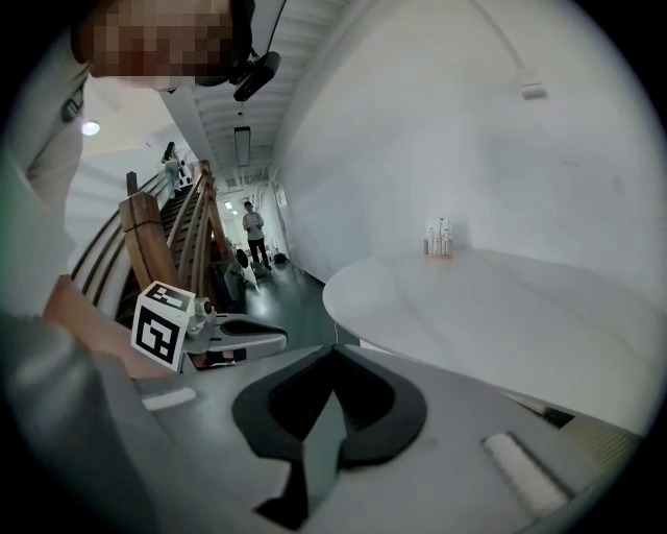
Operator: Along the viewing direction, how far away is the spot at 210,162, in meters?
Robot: 2.10
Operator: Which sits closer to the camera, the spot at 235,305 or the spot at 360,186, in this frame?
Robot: spot at 360,186
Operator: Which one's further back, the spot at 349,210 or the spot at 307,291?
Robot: spot at 307,291
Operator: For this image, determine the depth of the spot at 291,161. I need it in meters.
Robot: 1.98
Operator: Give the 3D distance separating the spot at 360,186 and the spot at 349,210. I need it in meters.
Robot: 0.23
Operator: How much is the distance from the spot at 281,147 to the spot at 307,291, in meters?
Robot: 2.39
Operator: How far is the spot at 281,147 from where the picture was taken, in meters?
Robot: 2.15
